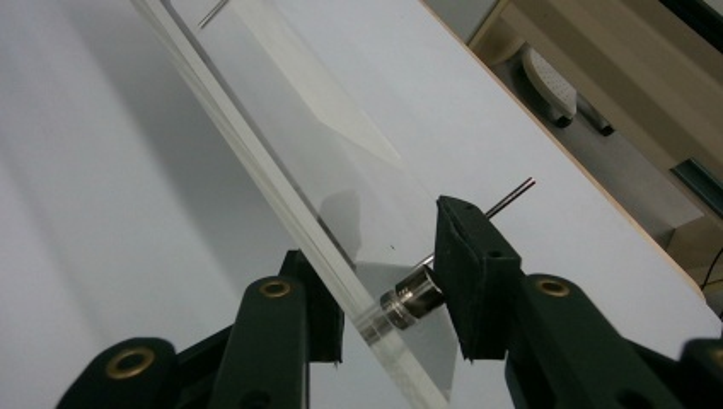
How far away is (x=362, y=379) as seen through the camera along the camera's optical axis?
20.3 centimetres

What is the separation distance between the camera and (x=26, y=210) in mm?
182

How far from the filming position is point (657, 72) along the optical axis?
1100 millimetres

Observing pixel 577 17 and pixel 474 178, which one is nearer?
pixel 474 178

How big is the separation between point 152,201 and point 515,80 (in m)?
1.908

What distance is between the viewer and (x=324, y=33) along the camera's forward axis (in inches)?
14.11

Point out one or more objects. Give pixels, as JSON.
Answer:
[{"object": "small metal fitting", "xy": [411, 299]}]

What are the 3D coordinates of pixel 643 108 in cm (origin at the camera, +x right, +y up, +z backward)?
(89.2, 30.3, -116.0)

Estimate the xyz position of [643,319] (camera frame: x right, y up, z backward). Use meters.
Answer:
(0.247, -0.101, -0.321)

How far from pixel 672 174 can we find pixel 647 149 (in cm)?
10.9

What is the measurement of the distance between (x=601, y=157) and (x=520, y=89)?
0.495 m

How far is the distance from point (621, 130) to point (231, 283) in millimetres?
1418

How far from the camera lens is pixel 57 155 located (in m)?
0.201

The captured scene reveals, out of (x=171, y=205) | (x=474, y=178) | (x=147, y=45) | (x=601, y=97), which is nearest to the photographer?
(x=171, y=205)

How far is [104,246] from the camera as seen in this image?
0.188 m

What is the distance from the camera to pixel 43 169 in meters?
0.195

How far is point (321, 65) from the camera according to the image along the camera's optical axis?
0.329m

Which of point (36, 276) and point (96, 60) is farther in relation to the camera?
point (96, 60)
